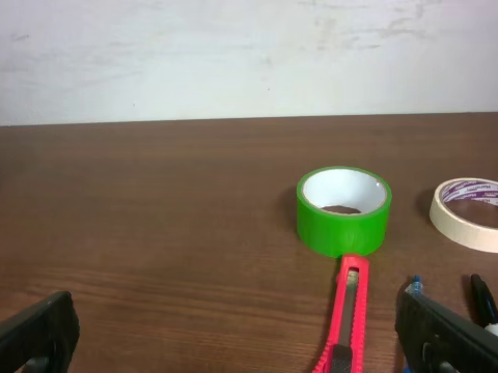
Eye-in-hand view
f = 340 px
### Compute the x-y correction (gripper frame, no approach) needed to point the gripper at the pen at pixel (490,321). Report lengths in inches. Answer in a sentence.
The alignment correction needed for the pen at pixel (490,321) in the gripper frame is 7.3 in right and 4.8 in down.

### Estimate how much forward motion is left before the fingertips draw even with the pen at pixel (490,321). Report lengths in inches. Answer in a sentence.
In the gripper's forward direction, the gap from the tips to the pen at pixel (490,321) measures 4.4 in.

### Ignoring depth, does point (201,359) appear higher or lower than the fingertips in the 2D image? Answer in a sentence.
In the 2D image, point (201,359) appears lower than the fingertips.

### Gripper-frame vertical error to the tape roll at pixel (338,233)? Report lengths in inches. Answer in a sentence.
The gripper's vertical error to the tape roll at pixel (338,233), expressed in its own frame, is 3.8 in down.

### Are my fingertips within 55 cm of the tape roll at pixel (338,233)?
yes

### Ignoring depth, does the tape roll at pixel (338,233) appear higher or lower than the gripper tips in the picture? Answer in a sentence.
In the picture, the tape roll at pixel (338,233) appears higher than the gripper tips.

